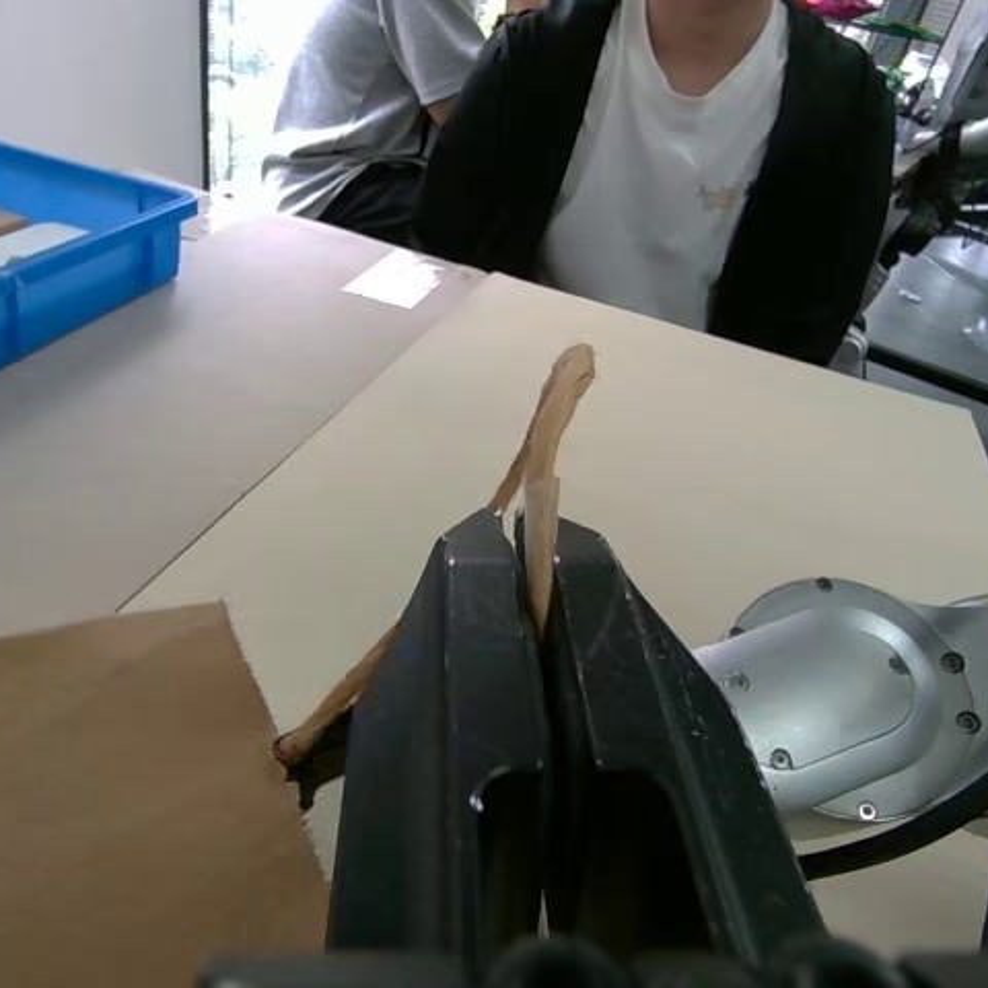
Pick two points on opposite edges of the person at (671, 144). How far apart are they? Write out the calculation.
Actual size ≈ 46.9 cm
Edge pixels: (465, 86), (885, 206)
Size in pixels = √((885 − 465)² + (206 − 86)²) = 437 px
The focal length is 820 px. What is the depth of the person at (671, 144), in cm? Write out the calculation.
Distance from the camera = focal length × actual size / size in pixels = 820 × 46.9 / 437 = 88.0 cm
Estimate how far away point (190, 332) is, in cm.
53.8
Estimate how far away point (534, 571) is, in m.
0.08
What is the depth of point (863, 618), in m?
0.21
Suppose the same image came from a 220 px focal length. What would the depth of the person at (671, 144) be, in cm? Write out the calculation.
Distance from the camera = focal length × actual size / size in pixels = 220 × 46.9 / 437 = 23.6 cm
